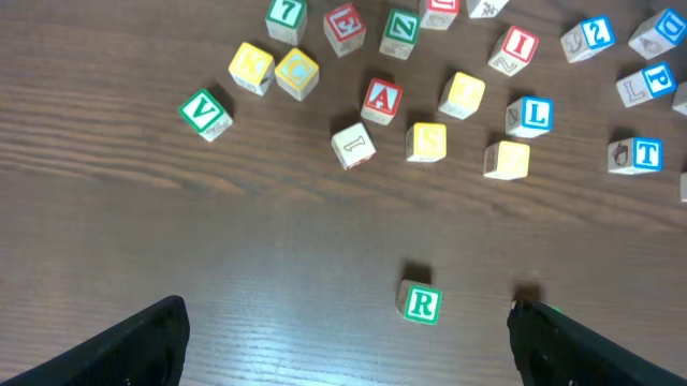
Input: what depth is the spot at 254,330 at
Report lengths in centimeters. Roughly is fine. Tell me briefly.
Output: Along the camera's viewing axis, the spot at 254,330 is 32 cm out.
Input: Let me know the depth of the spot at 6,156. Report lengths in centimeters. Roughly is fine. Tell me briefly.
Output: The distance between the lens and the spot at 6,156 is 31 cm.
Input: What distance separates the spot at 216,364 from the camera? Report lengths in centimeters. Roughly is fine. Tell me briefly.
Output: The depth of the spot at 216,364 is 31 cm.
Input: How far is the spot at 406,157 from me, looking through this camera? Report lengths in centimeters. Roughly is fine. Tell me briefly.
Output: The z-distance from the camera to the spot at 406,157 is 34 cm.
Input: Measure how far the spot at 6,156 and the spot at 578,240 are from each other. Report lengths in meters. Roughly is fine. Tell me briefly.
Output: The spot at 6,156 and the spot at 578,240 sit about 0.55 m from each other.
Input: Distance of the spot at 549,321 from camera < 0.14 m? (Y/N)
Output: Y
